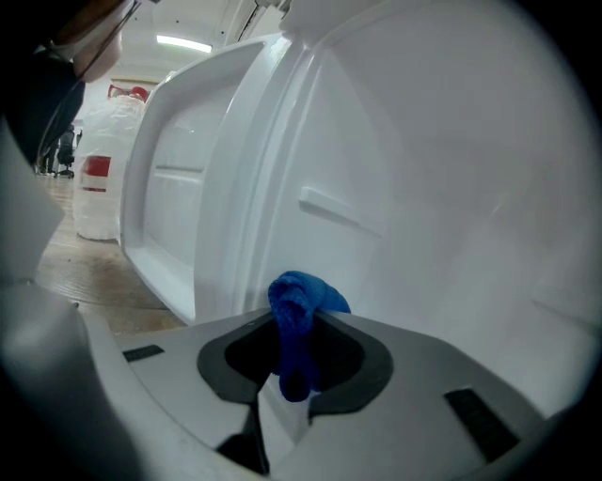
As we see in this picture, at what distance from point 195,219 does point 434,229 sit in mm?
272

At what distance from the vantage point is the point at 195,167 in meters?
0.133

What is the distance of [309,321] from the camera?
8.5cm

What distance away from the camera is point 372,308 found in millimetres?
170

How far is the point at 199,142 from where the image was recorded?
0.421 ft

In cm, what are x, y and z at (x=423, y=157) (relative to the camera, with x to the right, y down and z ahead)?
(14.9, -9.9, 12.7)

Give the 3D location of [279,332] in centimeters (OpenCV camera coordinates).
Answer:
(-1.5, 6.3, 8.4)

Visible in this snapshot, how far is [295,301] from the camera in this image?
0.086 m

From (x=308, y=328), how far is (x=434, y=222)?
0.171 m

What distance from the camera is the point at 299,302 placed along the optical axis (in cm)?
8.6

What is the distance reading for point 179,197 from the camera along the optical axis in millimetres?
144

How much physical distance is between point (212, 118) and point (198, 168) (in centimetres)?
6.3

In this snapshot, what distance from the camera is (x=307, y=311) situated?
0.085 m

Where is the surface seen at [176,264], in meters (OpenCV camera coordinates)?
(-0.174, 0.036, 0.157)

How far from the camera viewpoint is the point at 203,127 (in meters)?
0.125
